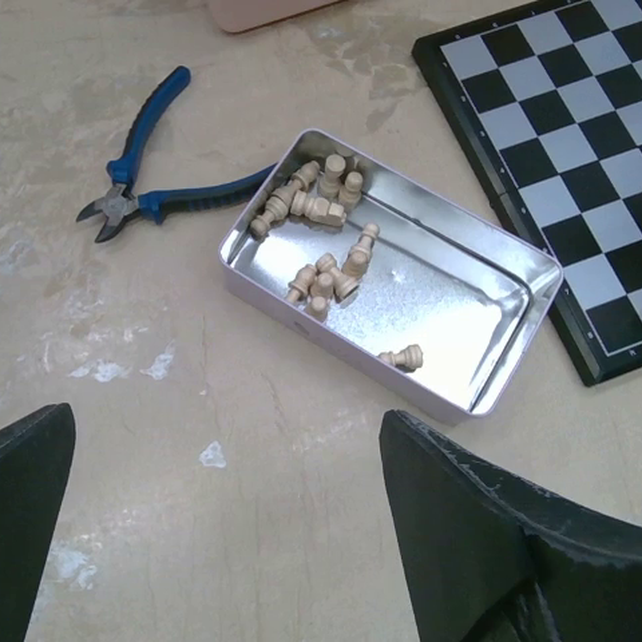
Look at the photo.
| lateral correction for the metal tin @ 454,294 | right: 5.7 inches |
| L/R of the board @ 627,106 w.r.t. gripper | right |
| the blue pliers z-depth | 16.0 inches |
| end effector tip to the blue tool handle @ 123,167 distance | 12.0 inches |
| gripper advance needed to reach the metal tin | 7.9 inches |
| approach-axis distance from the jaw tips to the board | 12.6 inches |
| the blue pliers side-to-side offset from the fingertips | left: 3.3 inches |
